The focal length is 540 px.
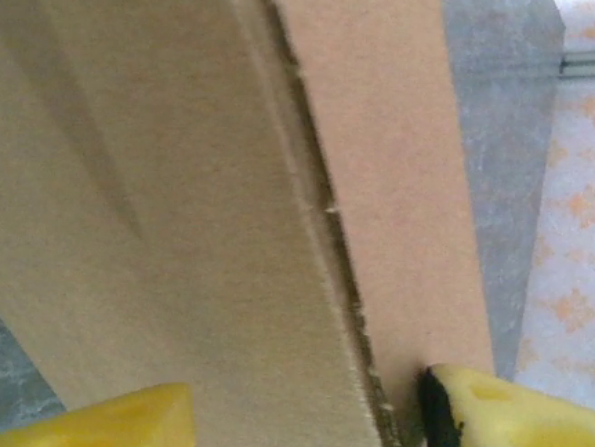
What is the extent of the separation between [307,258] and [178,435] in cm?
3.4

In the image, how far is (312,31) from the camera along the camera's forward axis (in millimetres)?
61

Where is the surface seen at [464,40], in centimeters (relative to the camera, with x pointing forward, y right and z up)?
(43.5, 13.7, 15.0)

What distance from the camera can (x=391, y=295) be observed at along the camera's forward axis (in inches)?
3.30

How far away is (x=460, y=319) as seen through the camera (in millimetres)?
107

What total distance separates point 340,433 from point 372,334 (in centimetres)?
2.1

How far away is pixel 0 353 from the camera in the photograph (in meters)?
0.18

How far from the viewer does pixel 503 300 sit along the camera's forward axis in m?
0.59

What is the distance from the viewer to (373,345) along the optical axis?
0.08m

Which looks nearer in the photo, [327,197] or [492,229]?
[327,197]

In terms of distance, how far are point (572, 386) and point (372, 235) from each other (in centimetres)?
73.4

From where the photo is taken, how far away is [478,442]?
67mm

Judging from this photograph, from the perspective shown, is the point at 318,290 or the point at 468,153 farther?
the point at 468,153

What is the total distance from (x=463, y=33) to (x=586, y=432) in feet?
1.37

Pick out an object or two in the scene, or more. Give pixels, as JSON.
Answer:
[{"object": "paper box", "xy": [207, 206]}]

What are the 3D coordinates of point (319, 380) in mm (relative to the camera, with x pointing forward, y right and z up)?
(84, 3, -24)

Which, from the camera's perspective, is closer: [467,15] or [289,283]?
[289,283]

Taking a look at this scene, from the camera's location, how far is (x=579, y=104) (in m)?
0.75
